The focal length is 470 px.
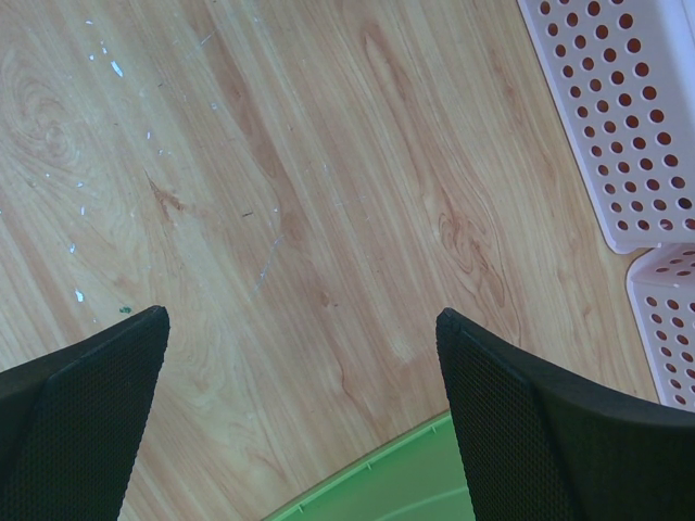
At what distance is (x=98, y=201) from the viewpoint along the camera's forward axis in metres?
0.246

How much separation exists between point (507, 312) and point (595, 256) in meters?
0.087

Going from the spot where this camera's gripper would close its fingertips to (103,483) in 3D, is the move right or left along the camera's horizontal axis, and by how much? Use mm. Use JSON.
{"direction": "left", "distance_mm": 41}

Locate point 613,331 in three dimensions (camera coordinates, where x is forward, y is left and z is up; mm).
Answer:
(378, -208, -56)

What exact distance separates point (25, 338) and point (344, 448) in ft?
0.662

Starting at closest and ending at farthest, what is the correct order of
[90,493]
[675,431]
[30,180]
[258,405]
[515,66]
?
1. [675,431]
2. [90,493]
3. [30,180]
4. [258,405]
5. [515,66]

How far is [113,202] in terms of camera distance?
0.248 meters

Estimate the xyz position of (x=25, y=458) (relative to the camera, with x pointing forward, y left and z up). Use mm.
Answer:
(75, 54, -34)

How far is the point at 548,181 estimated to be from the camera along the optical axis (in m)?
0.345

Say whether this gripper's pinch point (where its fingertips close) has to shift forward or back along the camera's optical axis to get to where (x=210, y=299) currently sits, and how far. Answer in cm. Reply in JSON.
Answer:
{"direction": "forward", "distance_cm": 12.2}

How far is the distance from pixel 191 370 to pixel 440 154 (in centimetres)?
20.9

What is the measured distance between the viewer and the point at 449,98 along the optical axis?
313mm

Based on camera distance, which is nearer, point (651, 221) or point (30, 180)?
point (30, 180)

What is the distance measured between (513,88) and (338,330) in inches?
8.10

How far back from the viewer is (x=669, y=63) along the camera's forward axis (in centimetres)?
27.1

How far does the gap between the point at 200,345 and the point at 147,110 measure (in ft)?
0.450

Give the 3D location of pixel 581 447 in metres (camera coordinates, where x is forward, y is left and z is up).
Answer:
(0.070, -0.034, -0.027)

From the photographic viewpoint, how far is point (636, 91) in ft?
0.963

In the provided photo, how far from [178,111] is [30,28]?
8.2 cm

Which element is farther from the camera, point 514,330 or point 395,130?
point 514,330

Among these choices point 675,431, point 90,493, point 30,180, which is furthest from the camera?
point 30,180

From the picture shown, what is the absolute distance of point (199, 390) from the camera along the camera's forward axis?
0.273 metres

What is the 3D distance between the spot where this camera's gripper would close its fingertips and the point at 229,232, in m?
0.139

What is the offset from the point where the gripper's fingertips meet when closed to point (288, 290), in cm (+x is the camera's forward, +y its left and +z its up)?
(13.8, 2.2, 0.0)

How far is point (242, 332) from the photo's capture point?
279mm

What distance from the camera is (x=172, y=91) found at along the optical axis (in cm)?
25.4

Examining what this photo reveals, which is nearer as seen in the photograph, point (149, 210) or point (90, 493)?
point (90, 493)
